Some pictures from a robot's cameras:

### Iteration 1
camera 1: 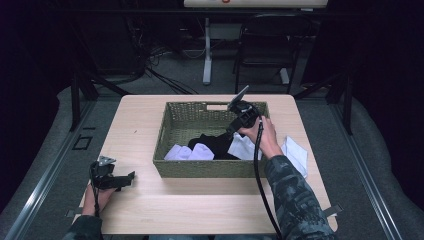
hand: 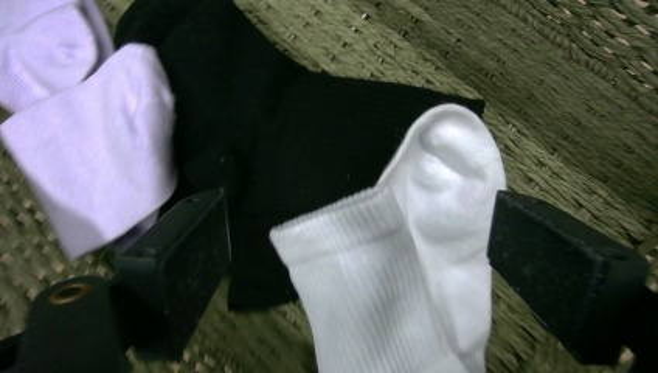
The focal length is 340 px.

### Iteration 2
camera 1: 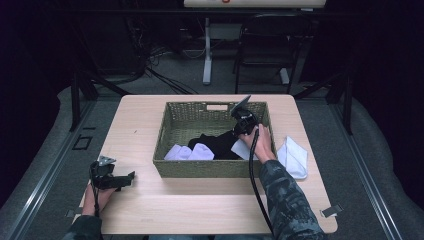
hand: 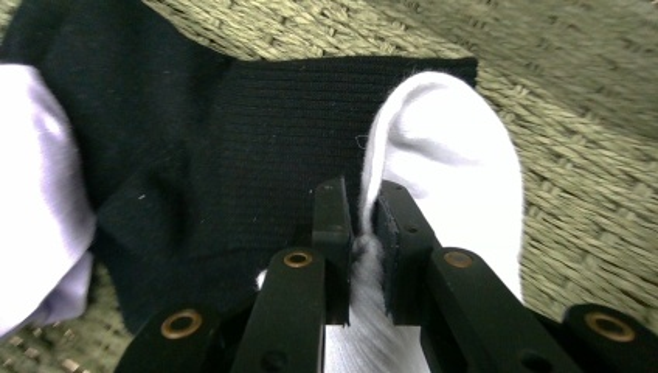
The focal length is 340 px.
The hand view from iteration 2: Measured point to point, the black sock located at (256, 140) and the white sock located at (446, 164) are 8 cm apart.
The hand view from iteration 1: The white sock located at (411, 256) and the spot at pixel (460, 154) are 5 cm apart.
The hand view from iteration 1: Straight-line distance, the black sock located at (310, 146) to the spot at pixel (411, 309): 10 cm.
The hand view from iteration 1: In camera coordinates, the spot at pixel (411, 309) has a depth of 16 cm.
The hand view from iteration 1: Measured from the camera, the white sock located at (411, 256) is 15 cm away.
